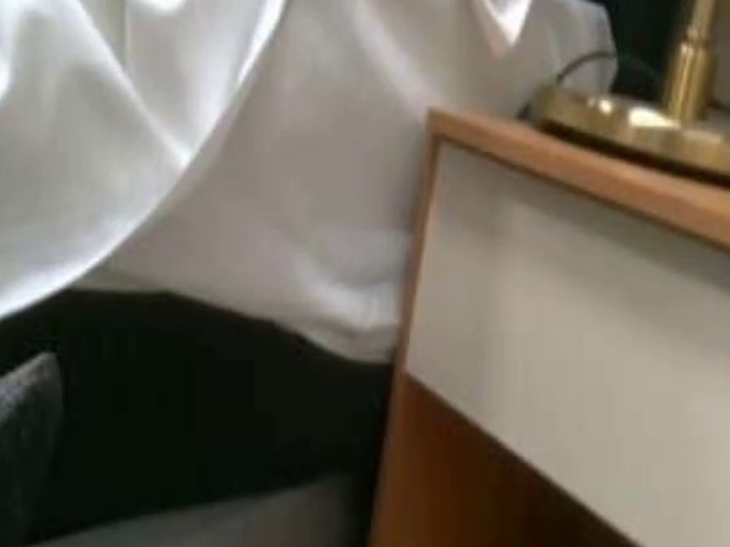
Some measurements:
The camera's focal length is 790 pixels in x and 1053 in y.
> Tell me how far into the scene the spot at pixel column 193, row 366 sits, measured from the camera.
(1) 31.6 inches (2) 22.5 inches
2
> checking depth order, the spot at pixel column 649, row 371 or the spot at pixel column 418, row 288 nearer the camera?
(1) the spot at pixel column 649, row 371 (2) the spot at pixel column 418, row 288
1
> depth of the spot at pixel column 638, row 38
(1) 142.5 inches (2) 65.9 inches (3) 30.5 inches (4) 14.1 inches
3
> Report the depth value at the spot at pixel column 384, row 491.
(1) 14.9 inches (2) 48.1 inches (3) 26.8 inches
3
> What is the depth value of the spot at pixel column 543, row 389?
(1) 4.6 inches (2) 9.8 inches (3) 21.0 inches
3
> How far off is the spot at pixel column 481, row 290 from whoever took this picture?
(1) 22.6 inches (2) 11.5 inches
1
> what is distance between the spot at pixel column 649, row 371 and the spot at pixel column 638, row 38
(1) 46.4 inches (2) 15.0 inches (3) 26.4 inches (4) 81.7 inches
2
